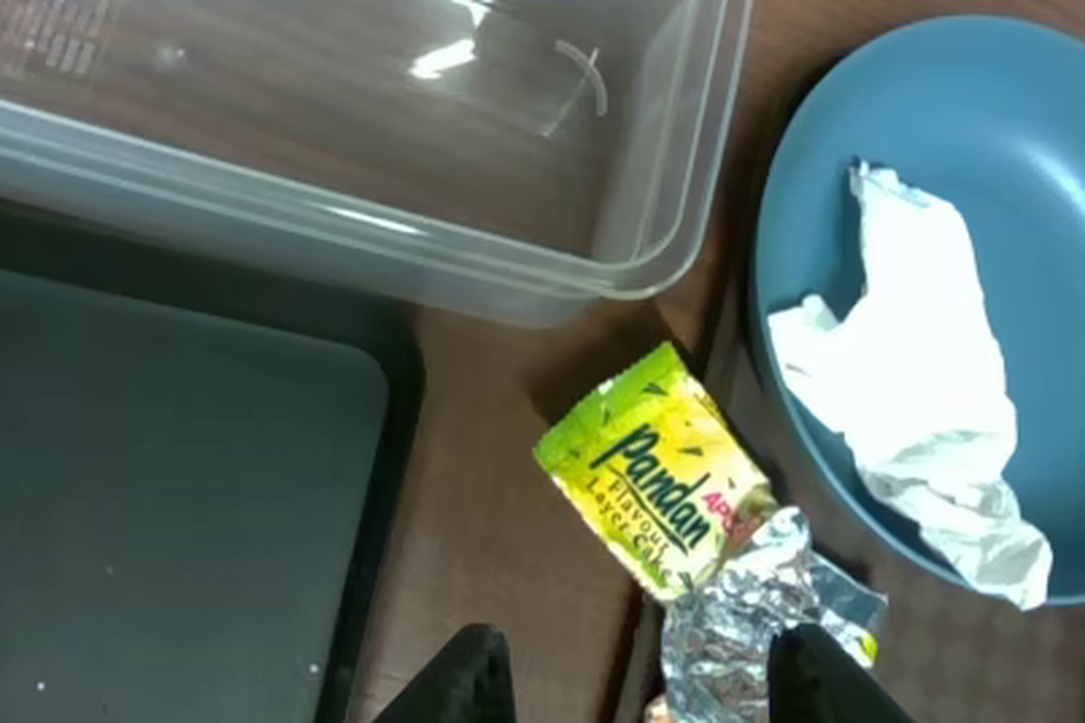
- How wide is the snack wrapper at <643, 457>, so I know how far to open the claw, in metres? Answer in a sentence.
- I'd estimate 0.054 metres.
- Hey, which is nearer the camera, the large dark blue bowl at <983, 103> or the snack wrapper at <643, 457>? Tell me briefly.
- The snack wrapper.
- Can you estimate how far the large dark blue bowl at <983, 103> is from the snack wrapper at <643, 457>, in metres? Answer in a sentence.
- My estimate is 0.195 metres.
